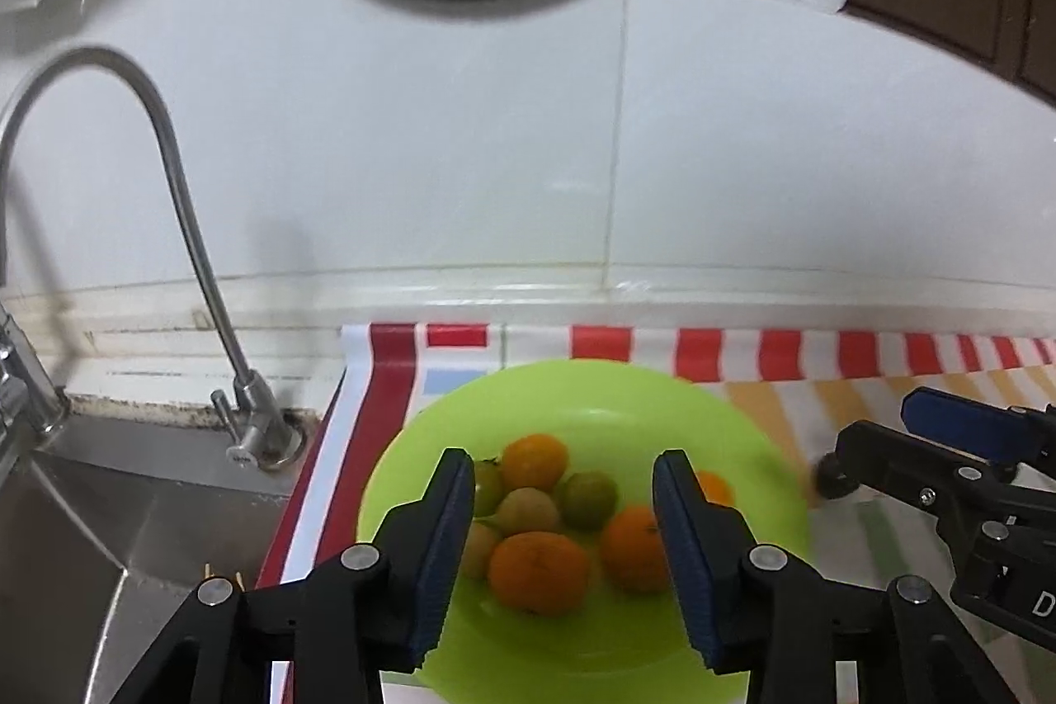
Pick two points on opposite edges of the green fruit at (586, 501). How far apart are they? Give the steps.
Physical size ≈ 2.8 cm
Opposite edges: (560, 510), (618, 492)
Apparent size = √((618 - 560)² + (510 - 492)²) = 61 px
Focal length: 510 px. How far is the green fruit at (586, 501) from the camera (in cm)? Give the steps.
Depth = focal length × physical size / apparent size = 510 × 2.8 / 61 = 23.4 cm
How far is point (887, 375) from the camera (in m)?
0.339
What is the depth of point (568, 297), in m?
0.329
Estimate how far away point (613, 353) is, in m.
0.334
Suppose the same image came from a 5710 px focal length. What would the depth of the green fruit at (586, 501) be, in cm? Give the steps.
Depth = focal length × physical size / apparent size = 5710 × 2.8 / 61 = 262.1 cm
